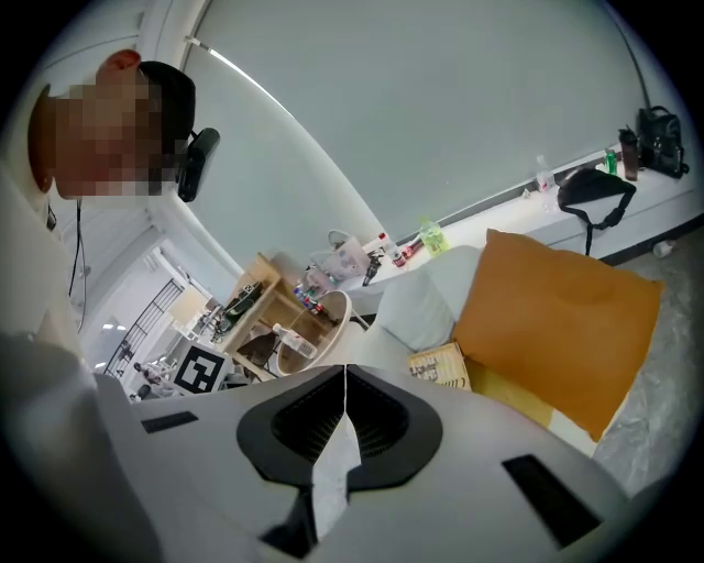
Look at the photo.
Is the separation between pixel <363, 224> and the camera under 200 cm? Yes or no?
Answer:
Yes
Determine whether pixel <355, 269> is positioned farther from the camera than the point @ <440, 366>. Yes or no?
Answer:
Yes
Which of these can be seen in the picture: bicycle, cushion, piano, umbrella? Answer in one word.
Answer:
Cushion
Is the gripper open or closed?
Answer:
The gripper looks closed.
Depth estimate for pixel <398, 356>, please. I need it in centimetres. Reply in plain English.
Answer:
About 51.2 cm from the camera.
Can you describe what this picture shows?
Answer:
A wide-angle view from a gripper shows a room with a person at one side, a large orange-brown cushion, and a white ledge with bottles and bags on it.
